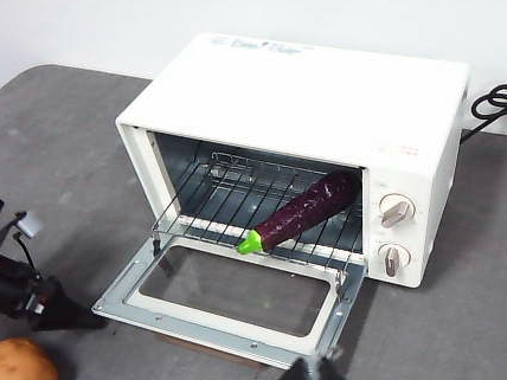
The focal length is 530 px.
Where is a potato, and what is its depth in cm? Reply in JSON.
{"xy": [21, 371], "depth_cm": 57.1}
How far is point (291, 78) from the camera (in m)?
0.632
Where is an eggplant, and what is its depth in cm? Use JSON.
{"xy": [302, 208], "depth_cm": 61.3}
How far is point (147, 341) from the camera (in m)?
0.646
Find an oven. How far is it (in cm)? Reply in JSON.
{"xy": [305, 97], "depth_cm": 60.3}
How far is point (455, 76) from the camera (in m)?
0.610
